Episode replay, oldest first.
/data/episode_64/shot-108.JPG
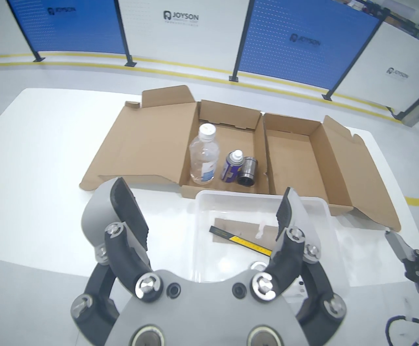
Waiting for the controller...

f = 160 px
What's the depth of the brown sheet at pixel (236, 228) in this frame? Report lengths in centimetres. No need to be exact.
39 cm

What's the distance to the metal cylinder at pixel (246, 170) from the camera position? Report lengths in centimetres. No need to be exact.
42 cm

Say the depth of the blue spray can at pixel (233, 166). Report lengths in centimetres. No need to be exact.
38 cm

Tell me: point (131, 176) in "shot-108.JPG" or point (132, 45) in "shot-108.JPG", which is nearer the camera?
Point (131, 176) in "shot-108.JPG"

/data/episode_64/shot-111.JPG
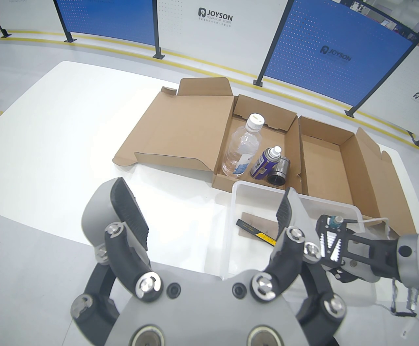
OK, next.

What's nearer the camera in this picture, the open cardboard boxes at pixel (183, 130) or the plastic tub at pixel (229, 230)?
The plastic tub

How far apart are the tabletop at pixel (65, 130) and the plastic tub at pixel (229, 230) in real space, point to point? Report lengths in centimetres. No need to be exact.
54 cm

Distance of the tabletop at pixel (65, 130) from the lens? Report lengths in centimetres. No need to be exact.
44 cm

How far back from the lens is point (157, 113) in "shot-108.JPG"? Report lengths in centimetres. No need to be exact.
52 cm

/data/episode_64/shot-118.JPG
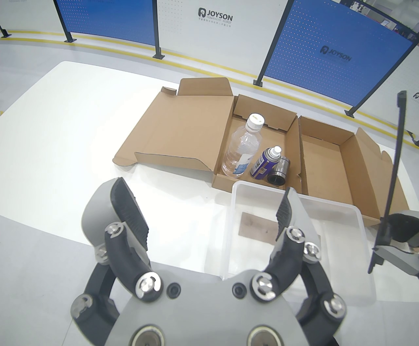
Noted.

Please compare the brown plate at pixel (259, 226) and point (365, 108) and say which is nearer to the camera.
The brown plate at pixel (259, 226)

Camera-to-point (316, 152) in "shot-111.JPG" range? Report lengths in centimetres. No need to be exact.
53 cm

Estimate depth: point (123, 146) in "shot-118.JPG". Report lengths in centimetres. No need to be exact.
43 cm

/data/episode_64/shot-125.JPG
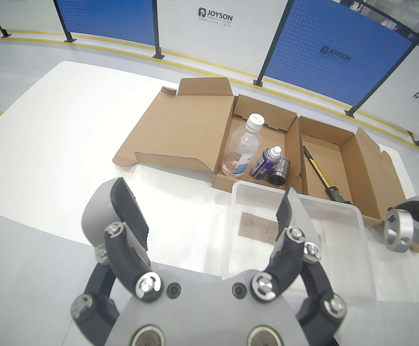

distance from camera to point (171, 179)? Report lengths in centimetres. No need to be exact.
41 cm

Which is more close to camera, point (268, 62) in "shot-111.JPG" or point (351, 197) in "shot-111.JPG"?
Point (351, 197) in "shot-111.JPG"

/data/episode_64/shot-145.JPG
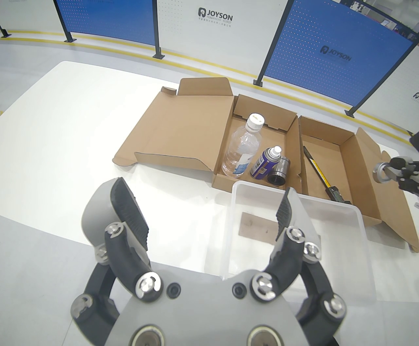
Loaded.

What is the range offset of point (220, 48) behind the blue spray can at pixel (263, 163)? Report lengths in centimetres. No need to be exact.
160 cm

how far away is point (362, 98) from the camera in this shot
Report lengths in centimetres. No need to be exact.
200 cm

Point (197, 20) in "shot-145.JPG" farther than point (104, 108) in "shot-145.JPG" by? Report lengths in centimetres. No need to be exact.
128 cm

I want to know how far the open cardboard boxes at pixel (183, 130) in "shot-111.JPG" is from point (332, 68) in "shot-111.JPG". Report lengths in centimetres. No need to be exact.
250 cm

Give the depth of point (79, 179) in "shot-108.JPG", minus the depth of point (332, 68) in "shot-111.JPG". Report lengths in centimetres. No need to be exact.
-142 cm

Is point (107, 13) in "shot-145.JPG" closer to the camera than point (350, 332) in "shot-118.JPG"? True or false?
False

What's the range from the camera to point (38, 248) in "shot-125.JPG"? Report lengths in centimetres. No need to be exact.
30 cm

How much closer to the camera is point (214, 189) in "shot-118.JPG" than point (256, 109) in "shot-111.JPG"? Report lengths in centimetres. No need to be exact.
10 cm

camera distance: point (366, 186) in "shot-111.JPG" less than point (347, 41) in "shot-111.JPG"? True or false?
True

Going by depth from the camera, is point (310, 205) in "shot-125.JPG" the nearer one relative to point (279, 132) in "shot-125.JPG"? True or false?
True

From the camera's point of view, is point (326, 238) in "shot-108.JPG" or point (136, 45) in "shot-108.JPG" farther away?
Point (136, 45) in "shot-108.JPG"

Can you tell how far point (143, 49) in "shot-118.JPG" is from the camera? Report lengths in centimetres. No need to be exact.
222 cm

